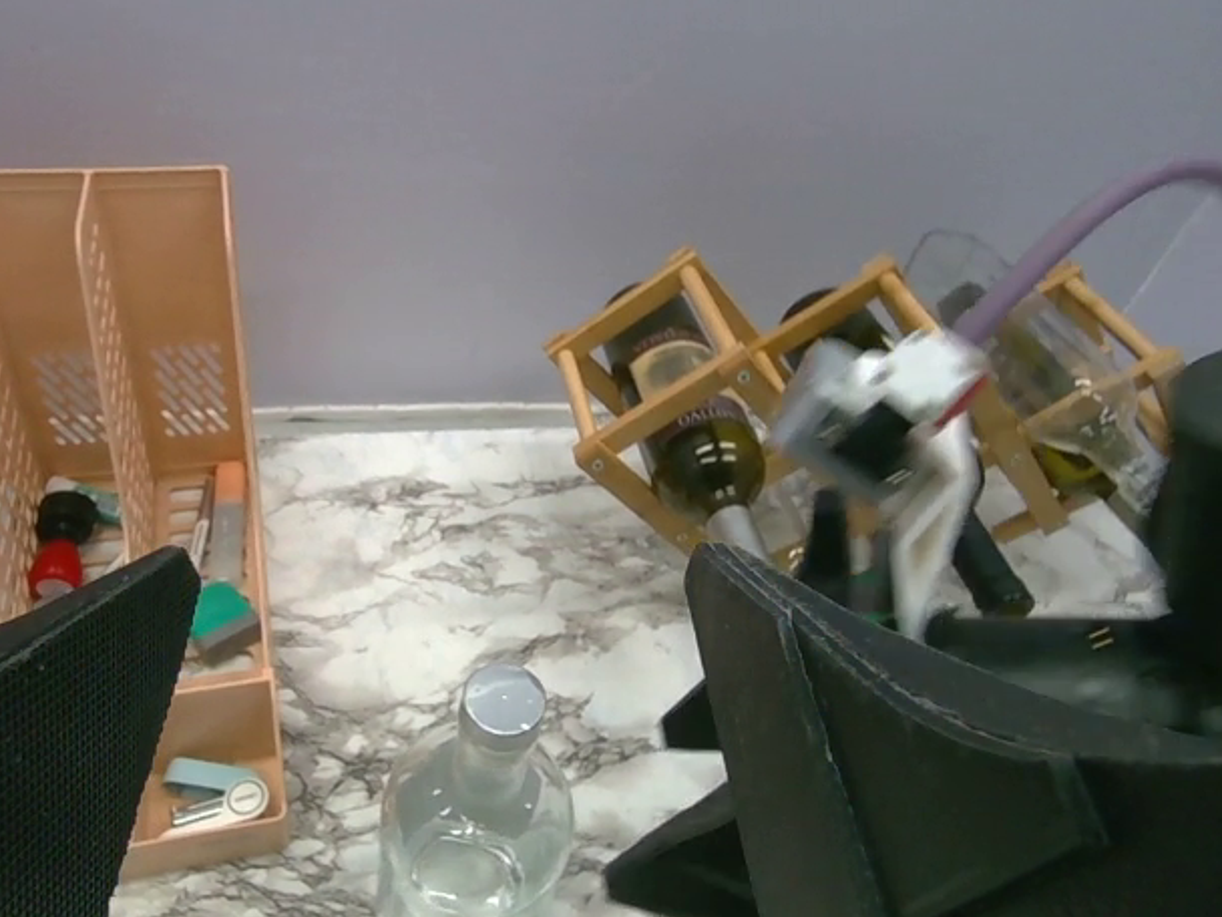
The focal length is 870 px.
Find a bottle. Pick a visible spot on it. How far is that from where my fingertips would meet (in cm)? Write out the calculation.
Where the fingertips would meet: at (441, 563), depth ≈ 14.9 cm
Bottle: at (479, 789), depth ≈ 35.9 cm
Ahead = object depth − fingertip depth = 35.9 − 14.9 = 21.0 cm
Right of the fingertips ≈ 0.5 cm
Down from the fingertips ≈ 12.0 cm
Distance = √(ahead² + right² + down²) = √(21.0² + 0.5² + 12.0²) = 24.2 cm
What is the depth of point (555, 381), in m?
0.834
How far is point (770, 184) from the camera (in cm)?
72.1
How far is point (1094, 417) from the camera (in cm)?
56.8
